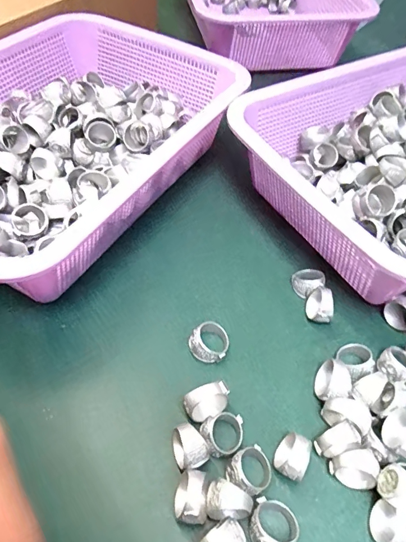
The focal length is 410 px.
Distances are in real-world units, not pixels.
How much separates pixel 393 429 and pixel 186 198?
255 mm

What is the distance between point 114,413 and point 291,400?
0.381ft

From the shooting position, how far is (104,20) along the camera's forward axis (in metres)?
0.435

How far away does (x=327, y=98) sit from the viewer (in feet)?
1.302

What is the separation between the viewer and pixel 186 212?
1.249 feet

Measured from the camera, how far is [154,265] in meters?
0.340

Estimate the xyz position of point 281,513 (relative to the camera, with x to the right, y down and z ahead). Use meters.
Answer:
(0.043, 0.134, 0.229)

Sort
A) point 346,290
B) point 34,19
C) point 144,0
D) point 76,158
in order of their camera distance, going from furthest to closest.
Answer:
point 144,0, point 34,19, point 76,158, point 346,290

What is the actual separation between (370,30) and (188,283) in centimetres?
55.0

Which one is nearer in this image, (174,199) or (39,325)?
(39,325)

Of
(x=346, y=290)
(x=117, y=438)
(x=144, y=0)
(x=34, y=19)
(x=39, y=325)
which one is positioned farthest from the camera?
(x=144, y=0)

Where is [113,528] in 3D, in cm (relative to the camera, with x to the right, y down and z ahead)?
(-4.9, 14.1, 22.8)

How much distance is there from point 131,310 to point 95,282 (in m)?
0.037

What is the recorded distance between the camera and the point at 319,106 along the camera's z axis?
0.396 metres

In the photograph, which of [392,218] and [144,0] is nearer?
[392,218]

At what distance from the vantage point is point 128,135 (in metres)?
0.370

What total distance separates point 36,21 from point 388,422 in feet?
1.533

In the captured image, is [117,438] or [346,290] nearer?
[117,438]

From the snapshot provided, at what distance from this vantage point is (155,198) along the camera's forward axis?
0.373 metres

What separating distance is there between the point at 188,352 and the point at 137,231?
0.124 m

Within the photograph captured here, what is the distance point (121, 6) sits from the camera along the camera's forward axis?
56.0 cm

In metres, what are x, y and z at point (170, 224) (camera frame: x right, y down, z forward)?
(-0.029, -0.042, 0.369)

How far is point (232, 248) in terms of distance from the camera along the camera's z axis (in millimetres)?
359
